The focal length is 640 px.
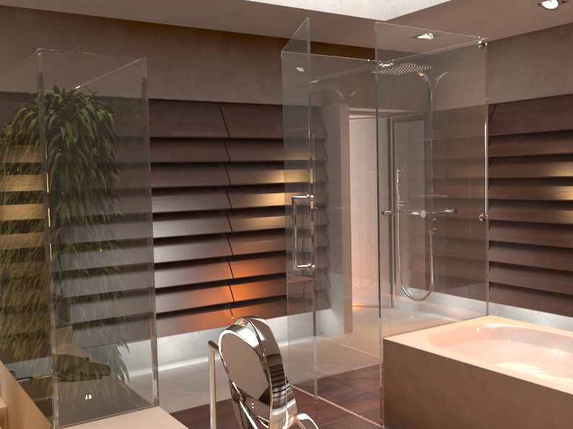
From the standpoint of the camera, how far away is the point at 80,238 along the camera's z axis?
2.03 metres

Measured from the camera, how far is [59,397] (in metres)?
2.02

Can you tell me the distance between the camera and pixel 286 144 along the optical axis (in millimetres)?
4026

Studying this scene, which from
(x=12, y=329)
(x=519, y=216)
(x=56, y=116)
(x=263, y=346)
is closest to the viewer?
(x=263, y=346)

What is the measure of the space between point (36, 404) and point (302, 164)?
1851 millimetres

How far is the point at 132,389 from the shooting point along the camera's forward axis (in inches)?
84.7

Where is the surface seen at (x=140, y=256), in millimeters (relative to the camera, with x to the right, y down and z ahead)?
(-496, 141, 2148)

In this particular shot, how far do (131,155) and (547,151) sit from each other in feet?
13.6

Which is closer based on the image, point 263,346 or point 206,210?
point 263,346

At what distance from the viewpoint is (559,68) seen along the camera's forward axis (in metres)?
5.22

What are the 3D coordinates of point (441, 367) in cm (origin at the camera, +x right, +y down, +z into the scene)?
(76, 75, 313)

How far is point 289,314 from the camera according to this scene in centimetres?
414

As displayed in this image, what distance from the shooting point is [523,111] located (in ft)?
18.2

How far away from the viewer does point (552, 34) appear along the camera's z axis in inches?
207

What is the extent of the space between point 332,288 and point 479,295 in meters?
0.99

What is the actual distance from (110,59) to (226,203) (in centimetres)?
306

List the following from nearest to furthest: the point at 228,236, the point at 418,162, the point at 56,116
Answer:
1. the point at 56,116
2. the point at 418,162
3. the point at 228,236

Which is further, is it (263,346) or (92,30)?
(92,30)

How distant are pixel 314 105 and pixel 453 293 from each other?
1518 millimetres

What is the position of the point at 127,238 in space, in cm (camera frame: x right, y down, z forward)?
(-53, 8, 212)

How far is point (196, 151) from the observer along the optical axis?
495cm

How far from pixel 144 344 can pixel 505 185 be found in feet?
14.2

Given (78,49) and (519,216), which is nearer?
(78,49)
